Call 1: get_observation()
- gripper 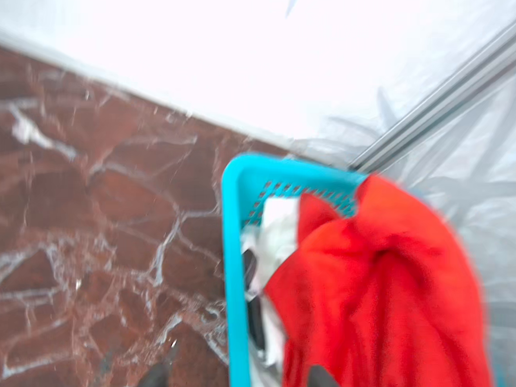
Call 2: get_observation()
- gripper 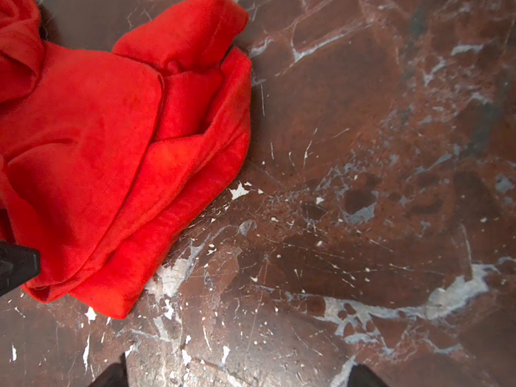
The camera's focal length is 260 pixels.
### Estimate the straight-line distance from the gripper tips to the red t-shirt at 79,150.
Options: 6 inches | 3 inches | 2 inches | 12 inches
6 inches

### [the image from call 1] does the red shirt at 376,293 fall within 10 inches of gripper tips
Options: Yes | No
Yes

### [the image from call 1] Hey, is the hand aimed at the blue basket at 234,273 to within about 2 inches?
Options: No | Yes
Yes

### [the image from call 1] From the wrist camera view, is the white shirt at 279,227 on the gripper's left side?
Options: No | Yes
No

